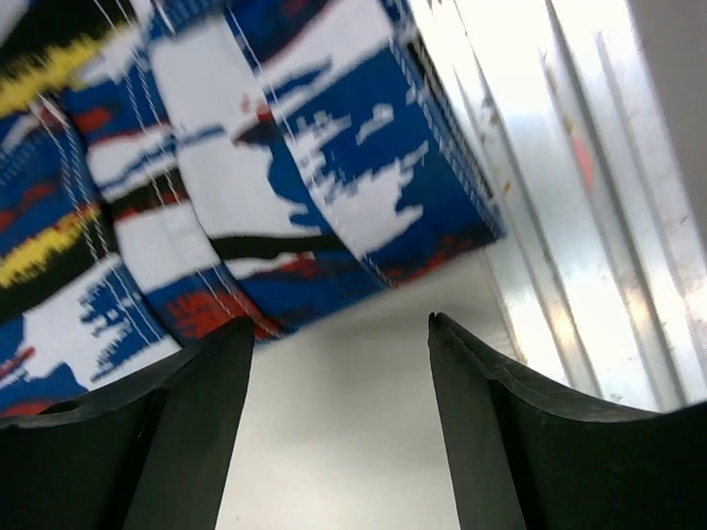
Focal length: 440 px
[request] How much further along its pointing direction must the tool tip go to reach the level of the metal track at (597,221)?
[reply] 3.6 centimeters
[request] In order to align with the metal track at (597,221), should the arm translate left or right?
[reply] right
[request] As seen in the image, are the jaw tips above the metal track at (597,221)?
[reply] no
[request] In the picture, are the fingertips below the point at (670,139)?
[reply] yes
